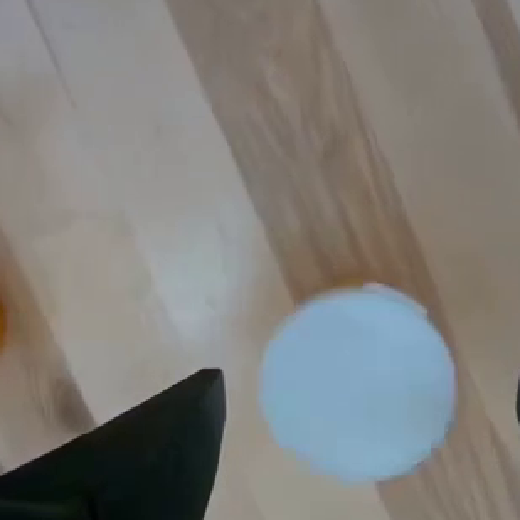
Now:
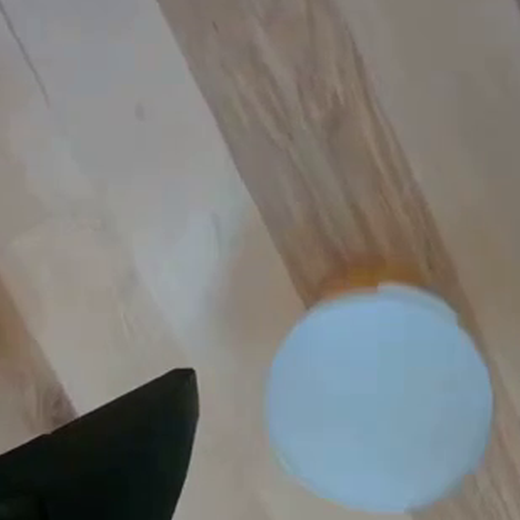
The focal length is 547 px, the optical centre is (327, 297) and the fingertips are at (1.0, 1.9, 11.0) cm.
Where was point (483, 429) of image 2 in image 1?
[444, 415]
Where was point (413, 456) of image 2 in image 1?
[385, 431]
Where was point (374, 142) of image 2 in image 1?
[366, 166]
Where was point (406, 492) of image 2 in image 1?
[378, 462]
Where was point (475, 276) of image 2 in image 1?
[452, 287]
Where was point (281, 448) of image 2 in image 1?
[275, 421]
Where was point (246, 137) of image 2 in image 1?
[254, 159]
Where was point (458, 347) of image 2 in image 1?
[425, 338]
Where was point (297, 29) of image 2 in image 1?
[302, 64]
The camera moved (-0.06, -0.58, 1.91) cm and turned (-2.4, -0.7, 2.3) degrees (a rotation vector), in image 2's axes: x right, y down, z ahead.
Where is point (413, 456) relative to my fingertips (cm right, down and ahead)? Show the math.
Match in image 1: (385, 431)
Lens distortion: small
Without the rotation = (385, 431) rotated by (2.4, 0.7, -2.3) degrees = (396, 405)
Parallax in y = 405 - 456 = -51 px
Pixels from centre = 405 - 297 = 108 px
Depth = (focal length * move down - pixels from centre * move ahead) / parallax = (547 * (-0.58) - 108 * 1.91) / (-51) = (-317.26 - 206.28) / (-51) = -523.54 / (-51) = 10.3 cm
Right of the camera = (x - centre x) * depth / focal length = (413 - 327) * 10.3 / 547 = 1.6 cm
Down from the camera = (y - centre y) * depth / focal length = (456 - 297) * 10.3 / 547 = 3.0 cm
From the fingertips = (right, down, depth) - fingertips = (1.6, 3.0, 10.3) - (1.0, 1.9, 11.0) = (0.6, 1.1, -0.7) cm
Between the fingers? yes
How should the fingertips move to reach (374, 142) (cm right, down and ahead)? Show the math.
Match in image 1: (366, 166)
Lens distortion: small
Without the rotation = (366, 166) rotated by (2.4, 0.7, -2.3) degrees = (367, 140)
Parallax in x = 367 - 374 = -7 px, too small to triangulate
Depth ~ 15.8 cm
Right of the camera = (x - centre x) * depth / focal length = (374 - 327) * 15.8 / 547 = 1.4 cm
Down from the camera = (y - centre y) * depth / focal length = (142 - 297) * 15.8 / 547 = -4.5 cm
From the fingertips = (right, down, depth) - fingertips = (1.4, -4.5, 15.8) - (1.0, 1.9, 11.0) = (0.4, -6.4, 4.8) cm
Between the fingers? no
